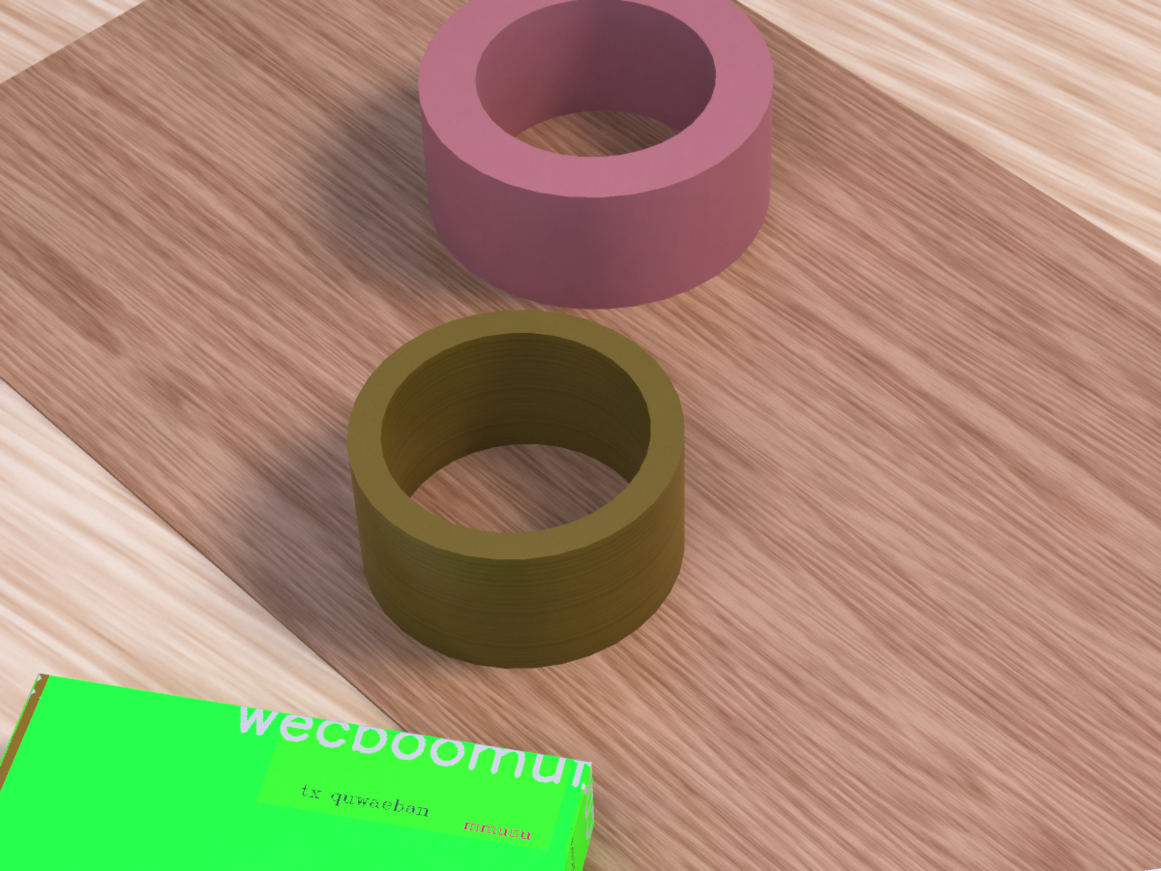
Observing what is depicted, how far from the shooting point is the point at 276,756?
2.504ft

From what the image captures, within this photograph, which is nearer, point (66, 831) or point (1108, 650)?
point (66, 831)

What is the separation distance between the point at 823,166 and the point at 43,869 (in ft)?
1.19

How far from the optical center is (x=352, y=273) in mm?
927

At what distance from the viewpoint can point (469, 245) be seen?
3.007 ft

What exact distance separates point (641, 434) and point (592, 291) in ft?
0.28

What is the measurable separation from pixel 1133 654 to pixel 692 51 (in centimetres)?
25.1

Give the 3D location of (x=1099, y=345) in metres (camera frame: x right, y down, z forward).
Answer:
(0.160, -0.028, 0.896)

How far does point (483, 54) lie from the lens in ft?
3.04

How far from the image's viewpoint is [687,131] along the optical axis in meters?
0.90

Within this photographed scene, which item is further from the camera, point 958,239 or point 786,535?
point 958,239

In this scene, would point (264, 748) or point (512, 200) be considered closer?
point (264, 748)

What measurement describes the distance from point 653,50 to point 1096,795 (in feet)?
0.99

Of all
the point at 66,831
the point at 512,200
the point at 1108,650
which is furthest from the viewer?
the point at 512,200

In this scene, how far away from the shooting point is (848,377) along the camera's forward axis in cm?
89.0

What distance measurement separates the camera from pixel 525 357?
847 millimetres

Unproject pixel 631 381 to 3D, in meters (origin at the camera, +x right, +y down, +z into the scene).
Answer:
(0.014, -0.015, 0.828)

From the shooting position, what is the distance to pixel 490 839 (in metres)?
0.74

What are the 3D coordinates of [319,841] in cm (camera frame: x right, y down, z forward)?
(-6.7, 10.4, 74.5)

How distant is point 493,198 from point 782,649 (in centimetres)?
17.3

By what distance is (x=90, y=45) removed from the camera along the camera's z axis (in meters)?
1.01

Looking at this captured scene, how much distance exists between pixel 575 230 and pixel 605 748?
6.85 inches

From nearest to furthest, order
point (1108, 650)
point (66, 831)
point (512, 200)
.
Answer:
point (66, 831) < point (1108, 650) < point (512, 200)
